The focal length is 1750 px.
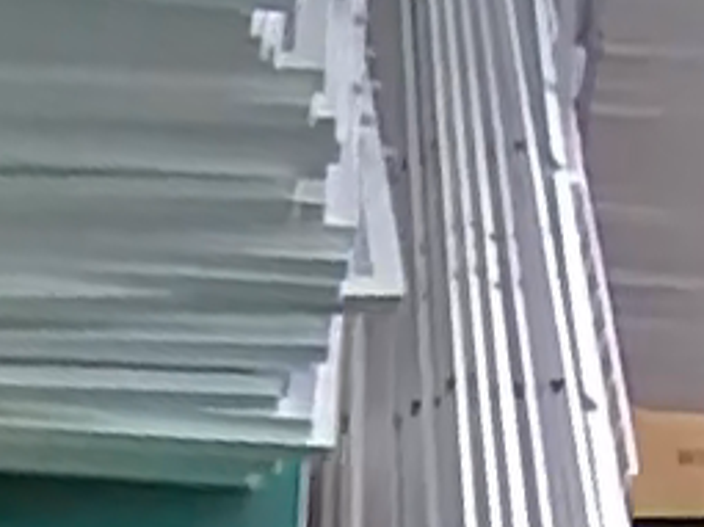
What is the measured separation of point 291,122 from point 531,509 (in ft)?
1.720

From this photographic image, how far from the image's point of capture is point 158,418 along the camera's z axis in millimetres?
626

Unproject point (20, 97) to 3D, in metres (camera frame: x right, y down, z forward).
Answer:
(-0.102, -0.051, 0.544)

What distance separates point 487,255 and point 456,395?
125 mm

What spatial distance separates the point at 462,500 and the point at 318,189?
1.526 feet

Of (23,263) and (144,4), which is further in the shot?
(23,263)

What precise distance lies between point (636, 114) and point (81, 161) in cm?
109.4

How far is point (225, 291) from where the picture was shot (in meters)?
0.606

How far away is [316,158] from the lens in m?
0.575

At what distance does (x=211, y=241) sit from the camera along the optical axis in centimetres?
59.3

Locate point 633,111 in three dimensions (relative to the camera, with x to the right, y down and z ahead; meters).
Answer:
(0.253, -0.135, 1.597)

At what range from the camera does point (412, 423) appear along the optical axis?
961 millimetres

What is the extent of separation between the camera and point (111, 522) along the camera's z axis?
2.290 ft

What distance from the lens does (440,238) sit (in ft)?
3.527

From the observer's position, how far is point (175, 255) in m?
0.594

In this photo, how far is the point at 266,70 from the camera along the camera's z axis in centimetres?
54.3

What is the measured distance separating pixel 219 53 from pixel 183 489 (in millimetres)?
215

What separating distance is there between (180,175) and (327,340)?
0.284 ft

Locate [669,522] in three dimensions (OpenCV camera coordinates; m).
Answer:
(0.222, 0.182, 1.221)
